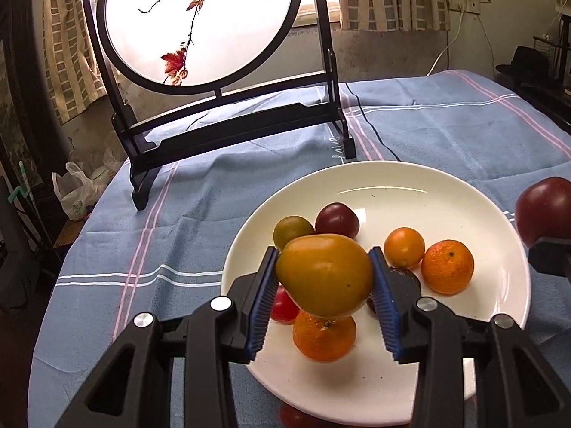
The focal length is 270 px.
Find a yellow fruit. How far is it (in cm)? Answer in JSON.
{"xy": [325, 271], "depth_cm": 9.6}
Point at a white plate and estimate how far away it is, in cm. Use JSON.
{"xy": [363, 388], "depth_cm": 14.0}
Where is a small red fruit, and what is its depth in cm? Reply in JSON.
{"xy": [284, 310], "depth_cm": 17.9}
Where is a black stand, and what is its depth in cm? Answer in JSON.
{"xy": [146, 157], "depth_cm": 37.6}
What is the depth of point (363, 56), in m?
1.002
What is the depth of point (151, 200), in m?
0.352
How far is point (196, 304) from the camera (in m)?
0.212
